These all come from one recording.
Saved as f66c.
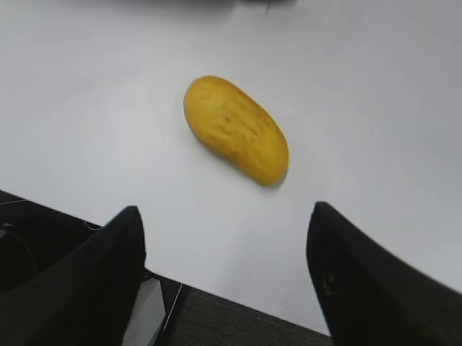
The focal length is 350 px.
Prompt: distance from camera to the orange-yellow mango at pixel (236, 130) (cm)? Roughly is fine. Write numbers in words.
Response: Thirty centimetres.

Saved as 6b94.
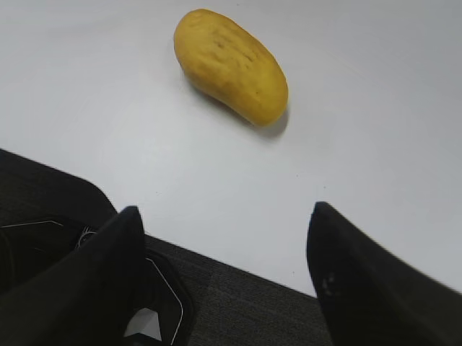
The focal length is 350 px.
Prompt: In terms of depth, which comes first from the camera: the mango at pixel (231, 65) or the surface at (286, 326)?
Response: The mango at pixel (231, 65).

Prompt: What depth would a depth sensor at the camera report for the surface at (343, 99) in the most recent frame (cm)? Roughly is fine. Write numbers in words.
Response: Thirty-two centimetres.

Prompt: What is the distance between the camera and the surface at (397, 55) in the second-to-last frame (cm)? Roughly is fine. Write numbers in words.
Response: Thirty-six centimetres.

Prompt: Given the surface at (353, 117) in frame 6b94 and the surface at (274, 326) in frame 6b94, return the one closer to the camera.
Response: The surface at (353, 117) in frame 6b94.

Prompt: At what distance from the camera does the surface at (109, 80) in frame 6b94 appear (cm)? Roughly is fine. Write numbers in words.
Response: Thirty-two centimetres.

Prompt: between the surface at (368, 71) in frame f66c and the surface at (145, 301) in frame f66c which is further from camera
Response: The surface at (145, 301) in frame f66c.

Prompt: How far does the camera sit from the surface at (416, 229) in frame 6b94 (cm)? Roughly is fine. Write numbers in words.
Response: Thirty centimetres.

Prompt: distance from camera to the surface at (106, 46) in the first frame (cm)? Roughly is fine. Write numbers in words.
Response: Thirty-five centimetres.

